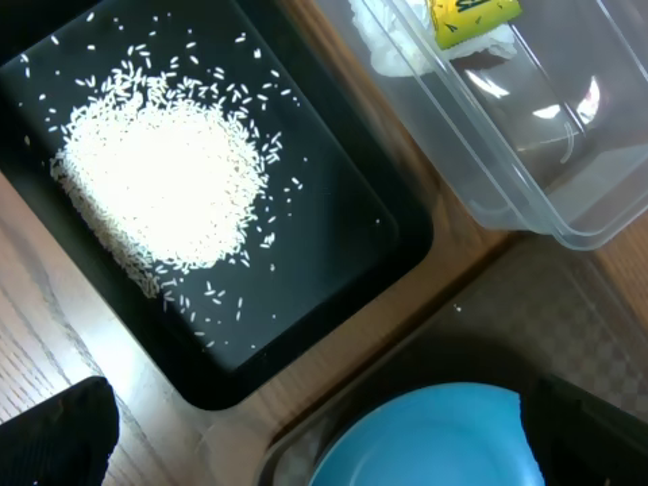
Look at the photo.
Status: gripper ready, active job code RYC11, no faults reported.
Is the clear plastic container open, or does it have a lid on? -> The clear plastic container is open, with no lid on it.
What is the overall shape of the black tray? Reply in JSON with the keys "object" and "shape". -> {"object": "black tray", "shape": "rectangle with rounded corners"}
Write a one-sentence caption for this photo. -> White rice-like grains lie heaped on a black tray beside a clear plastic container and a blue dish.
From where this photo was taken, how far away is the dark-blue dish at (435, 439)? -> 314 mm
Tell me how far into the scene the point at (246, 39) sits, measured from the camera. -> 297 mm
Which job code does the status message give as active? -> RYC11
